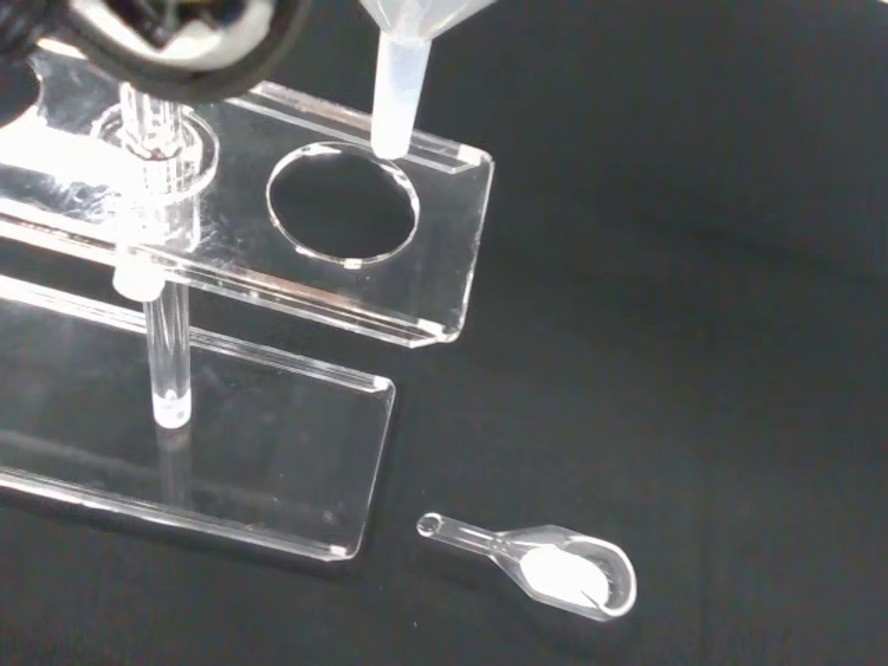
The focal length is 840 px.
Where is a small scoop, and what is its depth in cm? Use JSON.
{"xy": [555, 566], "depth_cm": 40.6}
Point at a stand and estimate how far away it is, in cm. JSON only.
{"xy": [347, 264], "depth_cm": 24.5}
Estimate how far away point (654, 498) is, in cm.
44.6
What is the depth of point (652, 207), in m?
0.556
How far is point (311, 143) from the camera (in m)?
0.264
